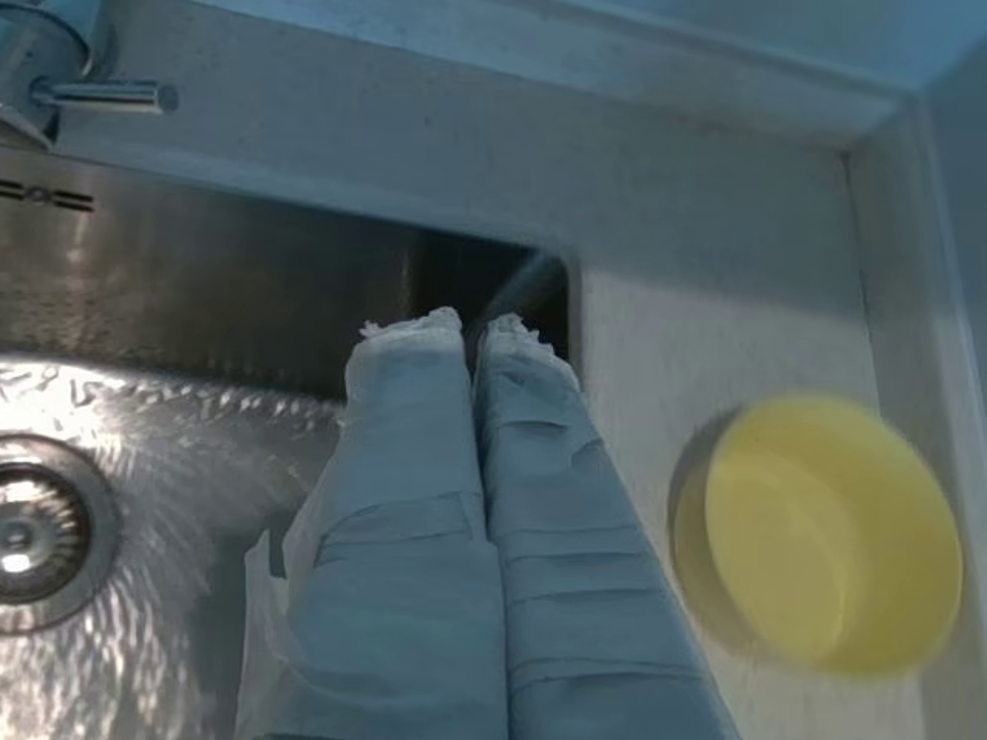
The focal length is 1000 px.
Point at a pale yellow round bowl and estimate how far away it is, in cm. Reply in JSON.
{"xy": [813, 518], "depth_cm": 46.6}
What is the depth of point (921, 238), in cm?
51.8
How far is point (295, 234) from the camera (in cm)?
49.4
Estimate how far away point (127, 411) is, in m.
0.639
